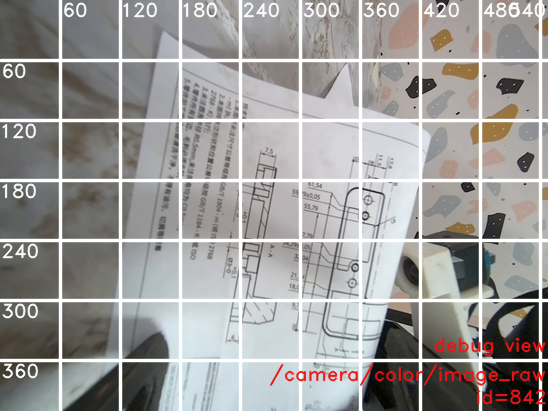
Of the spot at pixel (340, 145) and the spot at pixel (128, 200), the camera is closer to the spot at pixel (128, 200).
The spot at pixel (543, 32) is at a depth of 32.1cm.
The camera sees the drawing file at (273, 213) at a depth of 10.9cm.
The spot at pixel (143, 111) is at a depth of 9.1cm.
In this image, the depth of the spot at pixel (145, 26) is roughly 9.1cm.
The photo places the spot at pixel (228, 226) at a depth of 10.6cm.
